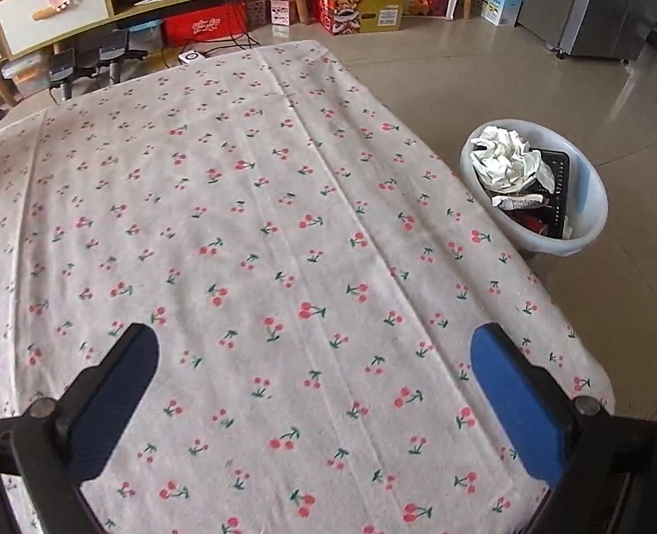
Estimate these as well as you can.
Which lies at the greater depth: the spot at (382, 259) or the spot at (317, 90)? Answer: the spot at (317, 90)
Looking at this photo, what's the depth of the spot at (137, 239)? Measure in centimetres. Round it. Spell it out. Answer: twenty-seven centimetres
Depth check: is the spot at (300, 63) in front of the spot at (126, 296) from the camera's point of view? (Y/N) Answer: N
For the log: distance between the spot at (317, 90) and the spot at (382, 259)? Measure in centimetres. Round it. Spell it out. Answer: twenty-two centimetres
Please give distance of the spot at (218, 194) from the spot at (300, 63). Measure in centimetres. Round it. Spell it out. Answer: twenty-three centimetres
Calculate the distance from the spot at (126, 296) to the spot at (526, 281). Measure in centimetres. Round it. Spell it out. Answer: thirty-one centimetres
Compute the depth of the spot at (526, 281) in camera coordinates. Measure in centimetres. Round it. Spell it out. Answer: twenty-seven centimetres
